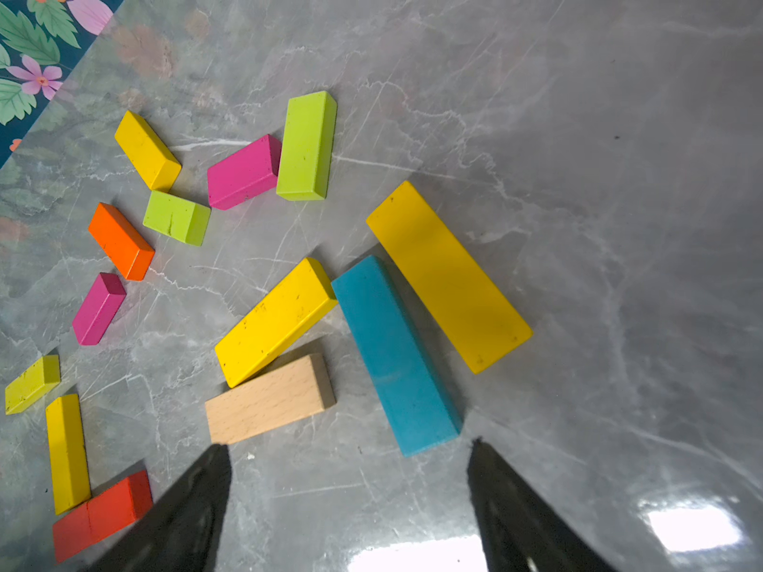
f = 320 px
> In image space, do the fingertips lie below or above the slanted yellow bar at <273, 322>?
In the photo, the fingertips are below the slanted yellow bar at <273, 322>.
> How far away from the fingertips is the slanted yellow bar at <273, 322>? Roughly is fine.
The fingertips are 11 centimetres from the slanted yellow bar at <273, 322>.
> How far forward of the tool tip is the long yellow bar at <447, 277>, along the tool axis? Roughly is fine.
It's 7 centimetres.
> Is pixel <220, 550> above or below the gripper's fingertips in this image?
In the image, pixel <220, 550> is below the gripper's fingertips.
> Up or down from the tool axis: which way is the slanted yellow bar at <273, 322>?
For pointing at the slanted yellow bar at <273, 322>, the required vertical shift in the gripper's frame is down.
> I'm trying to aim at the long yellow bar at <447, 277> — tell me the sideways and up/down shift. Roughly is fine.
Translate 5 centimetres right and 2 centimetres up.
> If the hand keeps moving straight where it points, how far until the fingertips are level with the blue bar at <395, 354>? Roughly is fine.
Around 6 centimetres to go.
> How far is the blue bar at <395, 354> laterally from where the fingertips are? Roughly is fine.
Best guess: 3 centimetres right.
